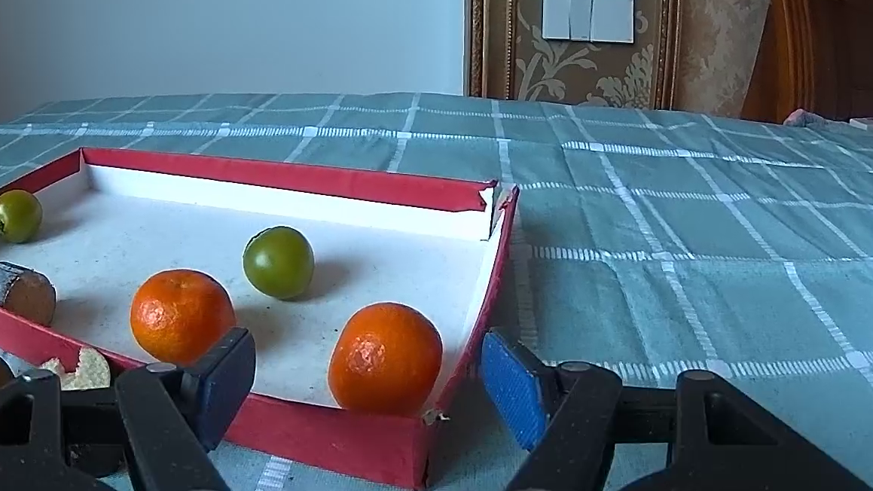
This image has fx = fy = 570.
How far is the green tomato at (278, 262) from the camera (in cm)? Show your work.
True span ≈ 3.4 cm
Edge pixels: (268, 294), (290, 227)
Apparent span = √((290 − 268)² + (294 − 227)²) = 71 px
Depth = focal length × true span ÷ apparent span = 570 × 3.4 ÷ 71 = 27.3 cm
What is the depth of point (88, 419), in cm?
8.0
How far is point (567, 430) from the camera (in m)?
0.07
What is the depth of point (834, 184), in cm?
40.7
